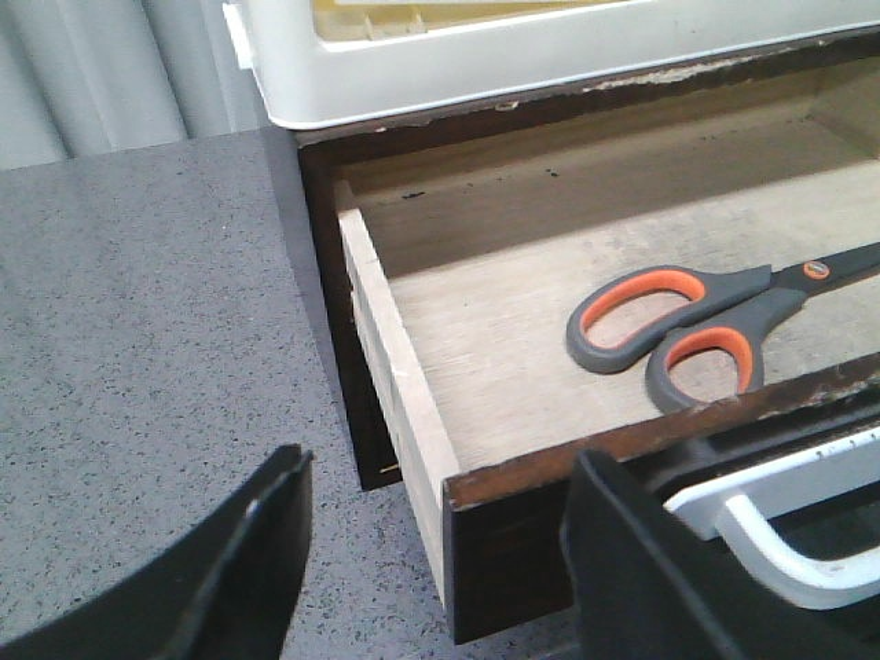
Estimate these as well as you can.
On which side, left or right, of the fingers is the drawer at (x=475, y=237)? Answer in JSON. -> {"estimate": "right"}
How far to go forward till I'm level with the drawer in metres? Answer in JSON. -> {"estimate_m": 0.239}
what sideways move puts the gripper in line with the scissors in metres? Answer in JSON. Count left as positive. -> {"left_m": -0.131}
